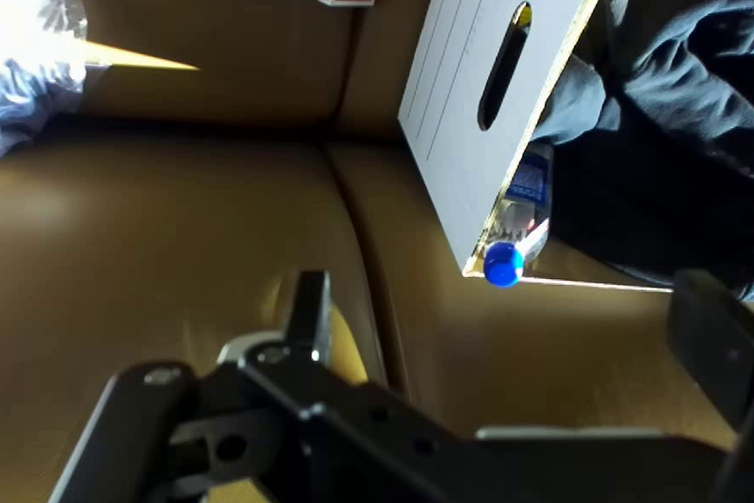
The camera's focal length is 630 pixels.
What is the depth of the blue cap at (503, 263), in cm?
56.0
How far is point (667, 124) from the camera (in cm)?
54.0
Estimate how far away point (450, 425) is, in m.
0.517
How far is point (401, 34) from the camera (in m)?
0.725
